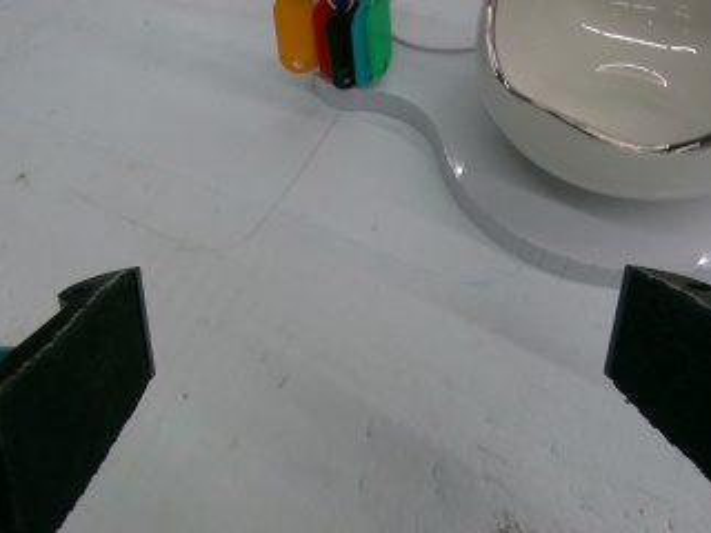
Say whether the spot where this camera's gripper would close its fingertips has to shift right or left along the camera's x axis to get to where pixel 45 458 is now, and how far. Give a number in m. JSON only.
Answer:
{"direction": "left", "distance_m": 0.042}

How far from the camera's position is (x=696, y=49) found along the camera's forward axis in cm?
22.0

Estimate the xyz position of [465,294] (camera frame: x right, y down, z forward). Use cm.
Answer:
(4.9, 1.3, 22.2)

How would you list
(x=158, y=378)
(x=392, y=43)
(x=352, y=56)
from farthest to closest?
(x=392, y=43) → (x=352, y=56) → (x=158, y=378)

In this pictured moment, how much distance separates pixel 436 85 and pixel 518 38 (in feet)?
0.196

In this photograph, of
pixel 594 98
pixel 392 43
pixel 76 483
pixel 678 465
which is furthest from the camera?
pixel 392 43

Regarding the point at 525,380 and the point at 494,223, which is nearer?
the point at 525,380

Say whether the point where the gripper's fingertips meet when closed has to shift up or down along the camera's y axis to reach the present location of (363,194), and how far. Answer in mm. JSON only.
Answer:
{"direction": "up", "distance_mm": 44}

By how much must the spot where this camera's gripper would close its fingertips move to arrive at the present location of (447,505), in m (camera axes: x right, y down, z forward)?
(0.032, 0.082, 0.068)

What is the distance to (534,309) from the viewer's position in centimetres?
21.5

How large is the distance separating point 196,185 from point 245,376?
119 mm

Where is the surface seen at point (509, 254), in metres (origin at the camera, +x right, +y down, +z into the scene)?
(0.071, -0.006, 0.229)

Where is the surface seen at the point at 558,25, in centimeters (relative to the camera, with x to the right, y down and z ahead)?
(9.4, -11.1, 22.8)

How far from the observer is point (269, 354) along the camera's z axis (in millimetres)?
216

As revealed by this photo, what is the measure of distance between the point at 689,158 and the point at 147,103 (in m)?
0.297

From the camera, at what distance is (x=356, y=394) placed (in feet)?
0.670

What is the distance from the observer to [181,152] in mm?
285

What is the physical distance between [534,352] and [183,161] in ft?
0.709

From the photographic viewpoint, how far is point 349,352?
0.701 ft

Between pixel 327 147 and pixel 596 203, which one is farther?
pixel 327 147

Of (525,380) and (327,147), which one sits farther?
(327,147)

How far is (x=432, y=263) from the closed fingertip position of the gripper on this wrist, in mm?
124

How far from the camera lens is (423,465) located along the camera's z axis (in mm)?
188

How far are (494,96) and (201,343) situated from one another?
16.7 centimetres

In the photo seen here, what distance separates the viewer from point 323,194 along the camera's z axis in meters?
0.258

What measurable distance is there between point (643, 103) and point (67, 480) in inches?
10.33

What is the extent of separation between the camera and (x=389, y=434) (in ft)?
0.641
